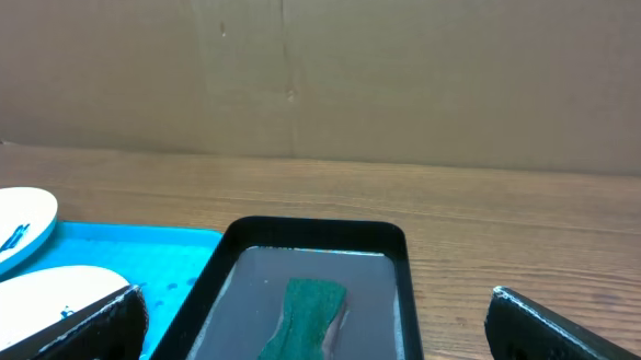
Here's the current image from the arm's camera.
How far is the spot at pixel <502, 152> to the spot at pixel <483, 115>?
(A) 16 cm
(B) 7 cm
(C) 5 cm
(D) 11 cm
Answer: (B) 7 cm
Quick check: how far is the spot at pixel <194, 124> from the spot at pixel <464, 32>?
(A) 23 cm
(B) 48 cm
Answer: (B) 48 cm
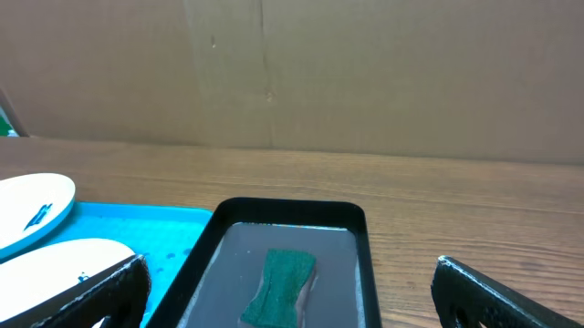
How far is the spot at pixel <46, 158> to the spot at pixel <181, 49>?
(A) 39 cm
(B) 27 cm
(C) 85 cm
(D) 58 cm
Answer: (A) 39 cm
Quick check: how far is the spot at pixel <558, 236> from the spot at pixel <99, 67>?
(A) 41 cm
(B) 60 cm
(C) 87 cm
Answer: (C) 87 cm
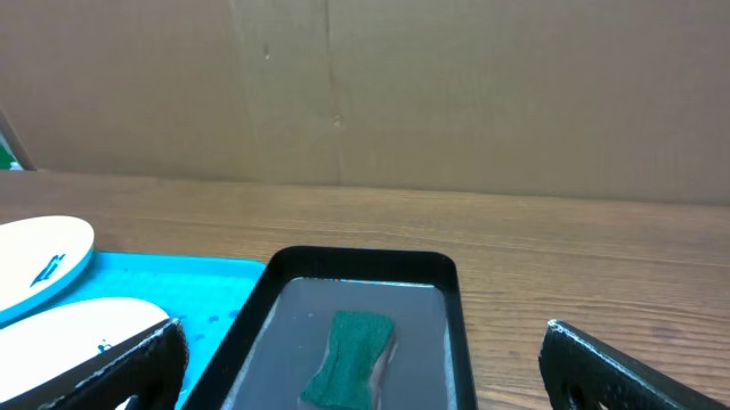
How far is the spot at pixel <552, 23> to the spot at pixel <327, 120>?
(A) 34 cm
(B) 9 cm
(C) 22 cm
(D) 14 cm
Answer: (A) 34 cm
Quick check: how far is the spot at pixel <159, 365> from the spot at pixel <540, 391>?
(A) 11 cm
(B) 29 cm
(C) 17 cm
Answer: (B) 29 cm
